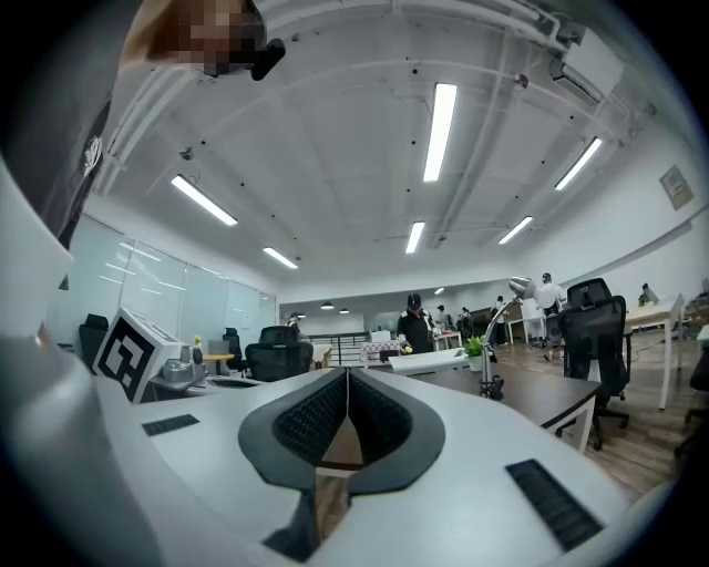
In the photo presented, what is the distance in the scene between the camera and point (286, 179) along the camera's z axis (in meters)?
2.562

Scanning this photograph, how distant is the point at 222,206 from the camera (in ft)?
9.198

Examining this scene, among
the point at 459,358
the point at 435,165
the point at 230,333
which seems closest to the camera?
the point at 459,358

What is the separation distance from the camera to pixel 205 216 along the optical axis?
107.35 inches

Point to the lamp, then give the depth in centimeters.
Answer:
(486,356), 38.3 centimeters

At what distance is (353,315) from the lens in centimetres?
499.7

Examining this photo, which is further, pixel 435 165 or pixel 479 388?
pixel 435 165

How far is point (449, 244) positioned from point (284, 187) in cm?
462.4

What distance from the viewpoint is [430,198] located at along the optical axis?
307.7 centimetres

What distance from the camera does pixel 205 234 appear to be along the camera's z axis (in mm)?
2857

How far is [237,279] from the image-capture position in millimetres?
3622

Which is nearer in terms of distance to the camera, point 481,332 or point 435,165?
point 435,165

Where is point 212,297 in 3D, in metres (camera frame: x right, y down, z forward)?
(-2.908, 0.279, 2.835)

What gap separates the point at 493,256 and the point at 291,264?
5.922 meters

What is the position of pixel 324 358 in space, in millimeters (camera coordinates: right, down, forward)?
(-717, 1800, 3813)

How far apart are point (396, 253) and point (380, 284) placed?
108.7 cm

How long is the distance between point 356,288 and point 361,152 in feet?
11.281

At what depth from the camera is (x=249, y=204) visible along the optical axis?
9.568 feet
